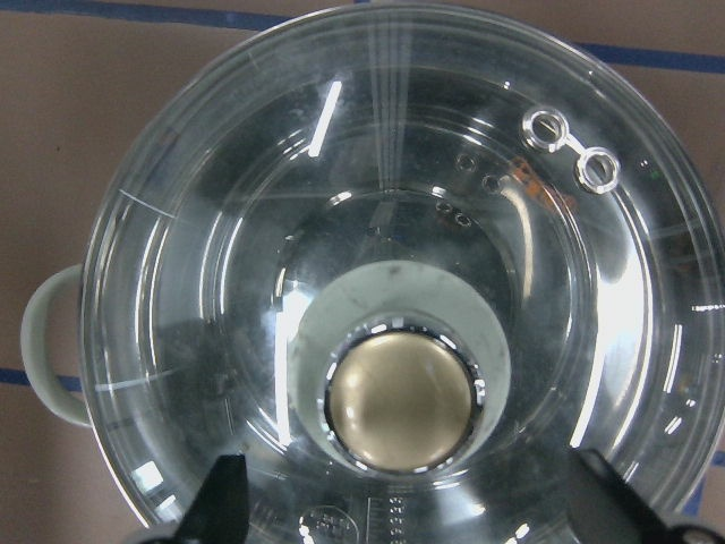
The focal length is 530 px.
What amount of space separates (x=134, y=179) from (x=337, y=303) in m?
0.09

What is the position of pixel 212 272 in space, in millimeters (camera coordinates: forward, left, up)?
(258, 74, 0)

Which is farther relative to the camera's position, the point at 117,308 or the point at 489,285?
the point at 489,285

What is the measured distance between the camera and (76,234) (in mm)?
334

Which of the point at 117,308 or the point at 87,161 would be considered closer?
the point at 117,308

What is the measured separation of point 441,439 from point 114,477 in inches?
5.17

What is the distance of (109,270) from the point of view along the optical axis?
0.660 ft

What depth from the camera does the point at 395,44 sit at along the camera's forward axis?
0.630 feet

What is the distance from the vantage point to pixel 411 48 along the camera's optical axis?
193 mm

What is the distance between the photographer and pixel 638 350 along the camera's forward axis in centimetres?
21.4

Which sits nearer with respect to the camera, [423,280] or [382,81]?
[423,280]

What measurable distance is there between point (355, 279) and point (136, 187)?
0.311ft

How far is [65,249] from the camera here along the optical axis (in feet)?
1.10

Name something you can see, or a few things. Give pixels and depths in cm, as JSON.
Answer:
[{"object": "lid", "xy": [225, 226], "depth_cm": 25.5}, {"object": "tan knob", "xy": [402, 402], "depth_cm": 13.7}]

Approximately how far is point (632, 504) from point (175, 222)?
183mm

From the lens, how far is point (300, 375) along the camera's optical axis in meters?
0.16

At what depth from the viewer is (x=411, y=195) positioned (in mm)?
280

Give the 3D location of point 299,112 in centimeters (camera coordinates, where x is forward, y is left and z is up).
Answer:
(21.9, 2.7, 6.6)
